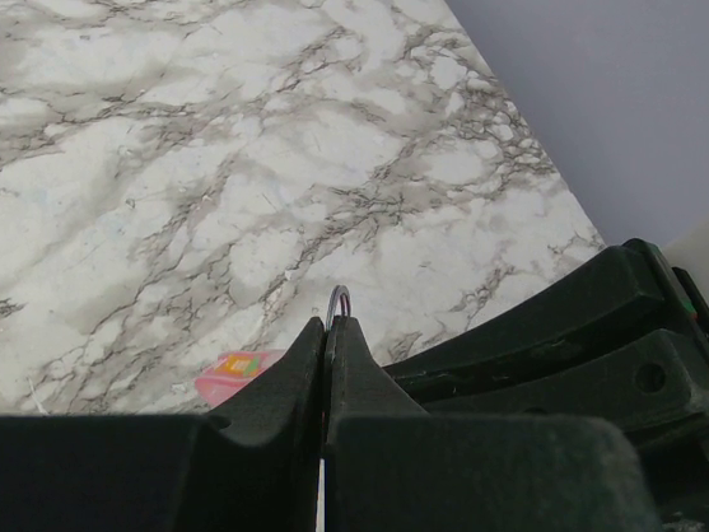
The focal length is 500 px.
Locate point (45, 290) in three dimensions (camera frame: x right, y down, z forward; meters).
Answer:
(-0.211, 0.017, 0.337)

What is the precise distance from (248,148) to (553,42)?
0.39 metres

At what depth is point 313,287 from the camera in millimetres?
422

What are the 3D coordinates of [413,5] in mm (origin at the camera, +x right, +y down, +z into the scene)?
(70, -312, 594)

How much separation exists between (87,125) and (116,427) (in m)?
0.42

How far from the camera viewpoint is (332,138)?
0.48m

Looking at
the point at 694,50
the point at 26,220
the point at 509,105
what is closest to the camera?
the point at 26,220

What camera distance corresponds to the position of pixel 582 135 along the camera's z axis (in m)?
0.61

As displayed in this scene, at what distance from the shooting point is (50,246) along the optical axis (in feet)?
1.14

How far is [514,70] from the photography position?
632 millimetres

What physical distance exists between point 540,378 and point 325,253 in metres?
0.30

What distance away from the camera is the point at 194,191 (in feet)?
1.33

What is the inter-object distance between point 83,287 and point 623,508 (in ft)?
1.25

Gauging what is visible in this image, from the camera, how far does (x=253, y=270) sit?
1.327ft

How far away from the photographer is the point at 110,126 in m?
0.39

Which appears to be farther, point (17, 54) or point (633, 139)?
point (633, 139)

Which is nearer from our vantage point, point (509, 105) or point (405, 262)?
point (405, 262)

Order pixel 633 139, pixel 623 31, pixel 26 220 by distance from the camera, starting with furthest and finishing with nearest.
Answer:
pixel 633 139, pixel 623 31, pixel 26 220

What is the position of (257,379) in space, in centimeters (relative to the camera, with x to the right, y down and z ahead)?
(-1.8, 2.1, 9.4)

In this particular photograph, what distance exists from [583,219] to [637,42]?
0.644ft

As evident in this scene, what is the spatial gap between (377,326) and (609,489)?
1.332ft

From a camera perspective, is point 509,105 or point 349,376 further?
point 509,105

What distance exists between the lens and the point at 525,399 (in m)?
0.14
